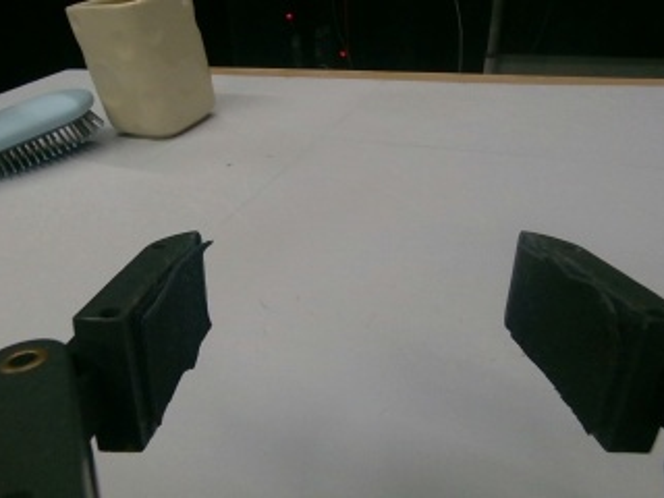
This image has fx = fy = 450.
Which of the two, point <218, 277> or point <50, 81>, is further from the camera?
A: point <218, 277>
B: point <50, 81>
B
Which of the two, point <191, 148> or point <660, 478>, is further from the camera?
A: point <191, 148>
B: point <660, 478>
A
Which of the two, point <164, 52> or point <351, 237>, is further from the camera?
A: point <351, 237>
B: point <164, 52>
B
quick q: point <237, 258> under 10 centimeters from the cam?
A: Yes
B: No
B
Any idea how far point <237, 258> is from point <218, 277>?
1.6 centimeters
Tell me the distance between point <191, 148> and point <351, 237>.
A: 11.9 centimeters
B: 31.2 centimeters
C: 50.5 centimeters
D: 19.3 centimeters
D
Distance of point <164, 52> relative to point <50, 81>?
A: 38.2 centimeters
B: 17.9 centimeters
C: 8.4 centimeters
A
